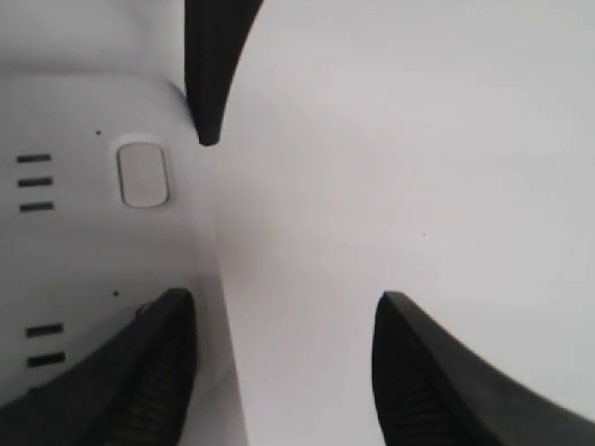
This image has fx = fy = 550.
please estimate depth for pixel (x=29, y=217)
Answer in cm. 12.4 cm
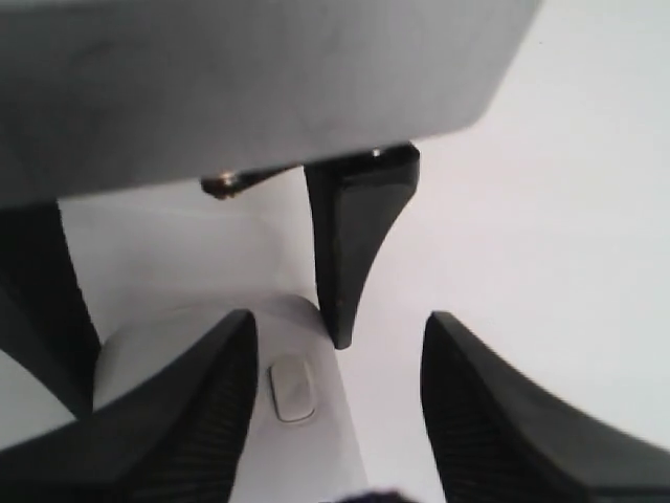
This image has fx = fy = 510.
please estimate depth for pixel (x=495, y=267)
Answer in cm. 20.6 cm
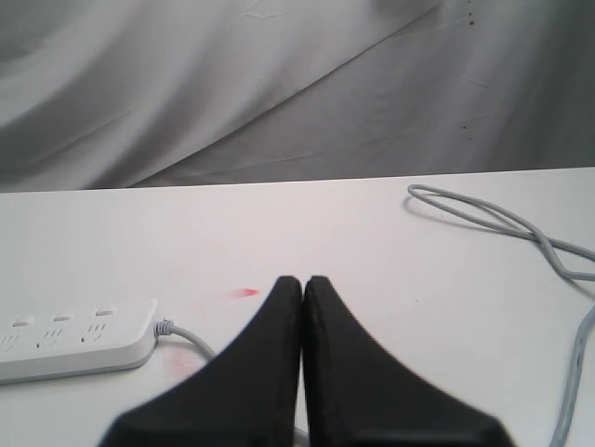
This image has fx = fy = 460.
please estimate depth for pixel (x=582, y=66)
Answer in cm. 109.7 cm
